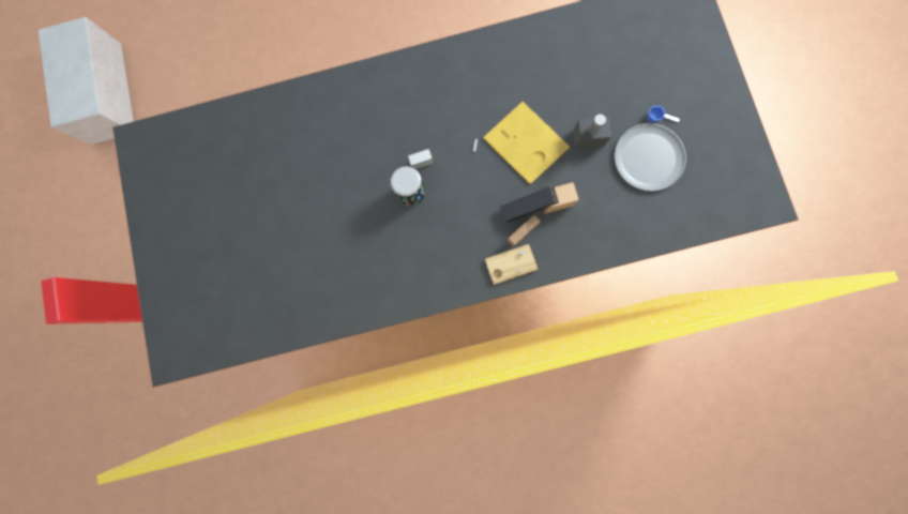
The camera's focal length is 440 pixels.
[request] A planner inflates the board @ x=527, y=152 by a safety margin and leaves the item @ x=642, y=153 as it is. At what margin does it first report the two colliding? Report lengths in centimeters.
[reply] 12 cm
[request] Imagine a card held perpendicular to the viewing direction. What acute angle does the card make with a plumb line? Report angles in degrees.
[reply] 82°
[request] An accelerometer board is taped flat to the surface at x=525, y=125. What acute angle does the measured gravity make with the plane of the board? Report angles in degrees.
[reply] 90°
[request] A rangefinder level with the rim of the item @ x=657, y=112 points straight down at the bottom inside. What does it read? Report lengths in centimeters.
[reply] 2 cm
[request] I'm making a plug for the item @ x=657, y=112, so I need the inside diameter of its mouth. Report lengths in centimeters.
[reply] 4 cm
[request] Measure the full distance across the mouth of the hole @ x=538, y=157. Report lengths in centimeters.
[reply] 4 cm
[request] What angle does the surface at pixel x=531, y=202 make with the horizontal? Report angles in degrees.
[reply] 31°
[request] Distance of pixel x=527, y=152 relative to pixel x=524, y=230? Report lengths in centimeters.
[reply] 22 cm
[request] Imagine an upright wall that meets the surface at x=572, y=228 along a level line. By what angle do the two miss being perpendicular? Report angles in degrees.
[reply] 0°
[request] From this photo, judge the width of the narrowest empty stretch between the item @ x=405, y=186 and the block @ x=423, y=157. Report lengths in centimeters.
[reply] 3 cm
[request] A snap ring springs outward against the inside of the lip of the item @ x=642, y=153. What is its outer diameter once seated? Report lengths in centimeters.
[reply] 18 cm
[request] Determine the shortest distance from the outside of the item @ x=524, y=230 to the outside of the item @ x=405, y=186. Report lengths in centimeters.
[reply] 25 cm
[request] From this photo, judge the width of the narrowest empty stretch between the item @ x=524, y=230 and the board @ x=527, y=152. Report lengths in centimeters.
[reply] 9 cm
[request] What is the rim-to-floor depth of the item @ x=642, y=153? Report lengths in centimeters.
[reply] 1 cm
